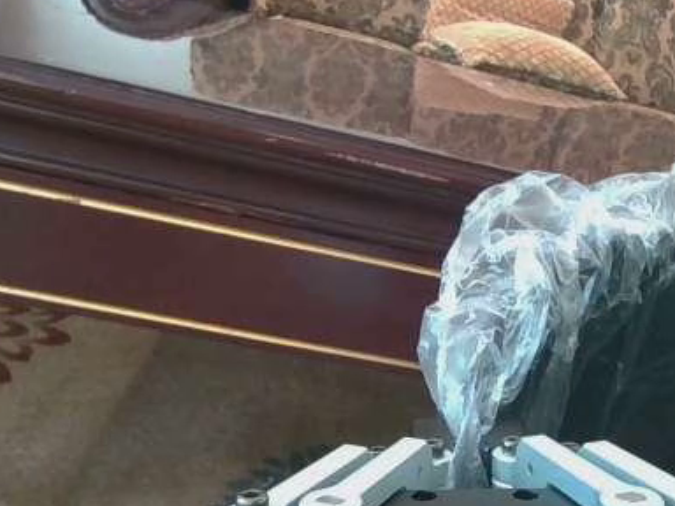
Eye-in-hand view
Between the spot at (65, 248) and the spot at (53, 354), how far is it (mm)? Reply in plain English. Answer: Looks like 546 mm.
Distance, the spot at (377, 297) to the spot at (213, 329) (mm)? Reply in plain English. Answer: Approximately 140 mm.
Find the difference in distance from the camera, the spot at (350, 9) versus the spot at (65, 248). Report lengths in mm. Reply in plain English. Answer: Just about 1564 mm.
